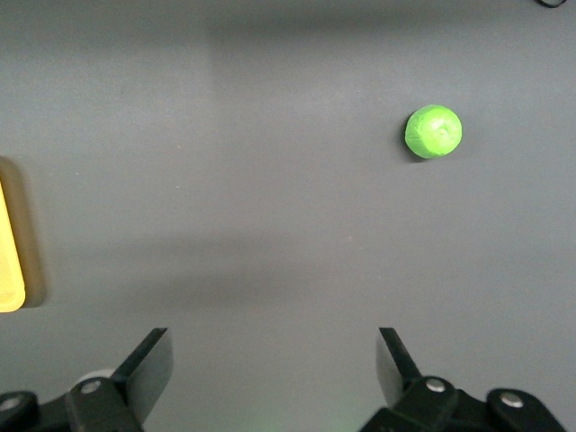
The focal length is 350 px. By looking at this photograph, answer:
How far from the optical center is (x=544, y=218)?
556 millimetres

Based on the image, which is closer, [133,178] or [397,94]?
[397,94]

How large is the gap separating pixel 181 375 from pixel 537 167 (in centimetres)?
69.7

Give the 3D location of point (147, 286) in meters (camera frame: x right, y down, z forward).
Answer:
(-0.245, 0.119, 0.595)

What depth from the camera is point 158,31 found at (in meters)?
0.505

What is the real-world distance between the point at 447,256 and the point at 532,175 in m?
0.180

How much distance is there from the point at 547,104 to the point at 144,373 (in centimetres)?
63.1

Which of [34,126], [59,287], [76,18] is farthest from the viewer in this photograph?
[59,287]

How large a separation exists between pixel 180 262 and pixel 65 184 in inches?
8.72

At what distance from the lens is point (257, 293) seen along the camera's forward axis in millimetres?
594

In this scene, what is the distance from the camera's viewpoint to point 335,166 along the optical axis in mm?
544

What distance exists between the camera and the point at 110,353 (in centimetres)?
62.5

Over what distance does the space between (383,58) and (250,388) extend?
0.599m

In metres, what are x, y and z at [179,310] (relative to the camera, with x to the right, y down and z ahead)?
(-0.192, 0.161, 0.603)

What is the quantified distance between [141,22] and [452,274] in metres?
0.623

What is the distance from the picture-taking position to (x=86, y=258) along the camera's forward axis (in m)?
0.585

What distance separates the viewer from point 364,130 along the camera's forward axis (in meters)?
0.531

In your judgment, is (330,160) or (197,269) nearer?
(330,160)

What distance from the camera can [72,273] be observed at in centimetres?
59.1

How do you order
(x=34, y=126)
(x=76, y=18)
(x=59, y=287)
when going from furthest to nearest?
(x=59, y=287) → (x=34, y=126) → (x=76, y=18)

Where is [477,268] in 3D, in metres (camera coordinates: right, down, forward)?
(0.312, 0.085, 0.577)

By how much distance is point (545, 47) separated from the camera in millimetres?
500

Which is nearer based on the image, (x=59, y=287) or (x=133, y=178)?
(x=133, y=178)
